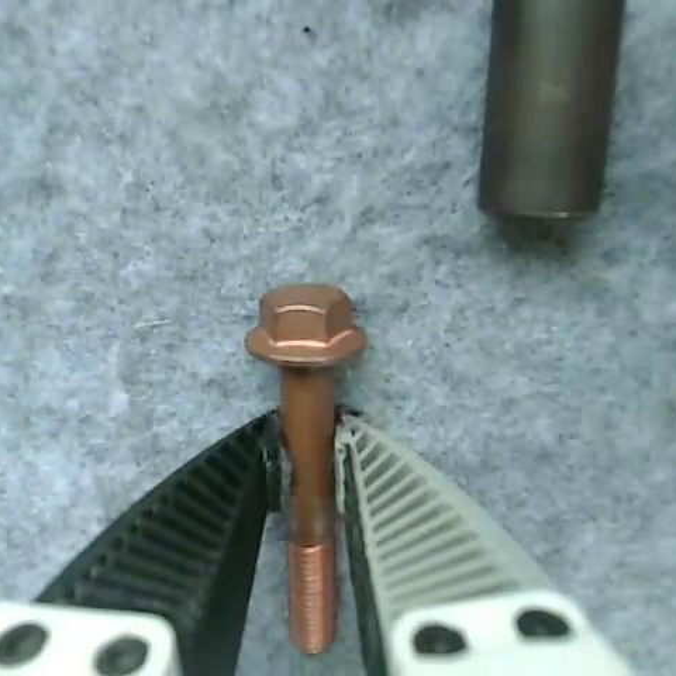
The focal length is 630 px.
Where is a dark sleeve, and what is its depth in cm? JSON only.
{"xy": [551, 106], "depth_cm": 8.4}
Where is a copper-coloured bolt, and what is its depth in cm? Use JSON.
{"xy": [306, 338], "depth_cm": 10.0}
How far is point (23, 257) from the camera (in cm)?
11.4
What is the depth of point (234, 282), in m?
0.11
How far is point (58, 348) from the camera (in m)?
0.12
